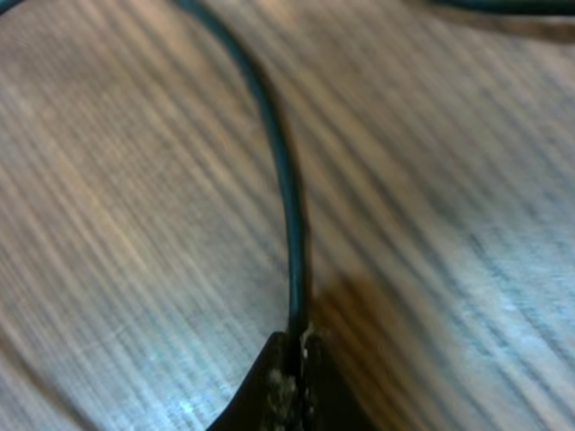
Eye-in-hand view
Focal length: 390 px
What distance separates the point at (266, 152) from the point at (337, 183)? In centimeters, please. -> Approximately 2.0 centimeters.
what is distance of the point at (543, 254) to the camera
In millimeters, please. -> That's 88 millimeters.
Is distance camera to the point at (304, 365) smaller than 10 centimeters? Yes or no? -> yes
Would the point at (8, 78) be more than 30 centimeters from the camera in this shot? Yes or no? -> no
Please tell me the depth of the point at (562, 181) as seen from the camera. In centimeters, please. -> It's roughly 8.8 centimeters from the lens.
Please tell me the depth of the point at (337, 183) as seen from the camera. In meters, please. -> Approximately 0.097 meters.
